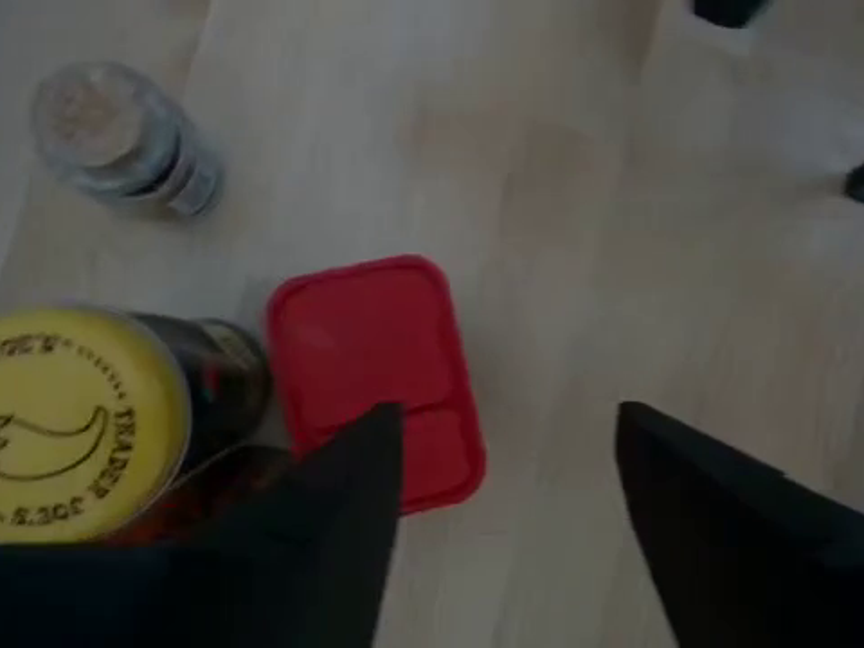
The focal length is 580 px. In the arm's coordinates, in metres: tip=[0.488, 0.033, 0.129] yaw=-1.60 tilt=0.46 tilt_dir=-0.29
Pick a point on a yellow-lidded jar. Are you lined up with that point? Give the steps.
Yellow-lidded jar: pixel (51, 420)
Going straight down, the gripper lands at: (477, 411)
Error right in the picture ≈ -0.089 m
Error up in the picture ≈ 0.000 m
Picture right, in the arm's axes = (cos(yaw), sin(yaw)) = (cos(-1.60), sin(-1.60)) = (-0.029, -1.000)
Picture up, in the arm's axes = (-sin(yaw), cos(yaw)) = (1.000, -0.029)
Move = error right · picture right + error up · picture up = -0.089 · (-0.029, -1.000) + 0.000 · (1.000, -0.029) = (0.003, 0.089) m
New position = tip + move = (0.488, 0.033) + (0.003, 0.089) = (0.491, 0.122) m
Distance to move = √(0.003² + 0.089²) = 0.089 m
Lined up (within 0.02 m)? 0.089 ≥ 0.02, so no
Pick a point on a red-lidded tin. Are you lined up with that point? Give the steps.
Red-lidded tin: pixel (375, 375)
Going straight down, the gripper lands at: (477, 411)
Error right in the picture ≈ -0.026 m
Error up in the picture ≈ 0.009 m
Picture right, in the arm's axes = (cos(yaw), sin(yaw)) = (cos(-1.60), sin(-1.60)) = (-0.029, -1.000)
Picture up, in the arm's axes = (-sin(yaw), cos(yaw)) = (1.000, -0.029)
Move = error right · picture right + error up · picture up = -0.026 · (-0.029, -1.000) + 0.009 · (1.000, -0.029) = (0.010, 0.026) m
New position = tip + move = (0.488, 0.033) + (0.010, 0.026) = (0.498, 0.059) m
Distance to move = √(0.010² + 0.026²) = 0.028 m
Lined up (within 0.02 m)? 0.028 ≥ 0.02, so no
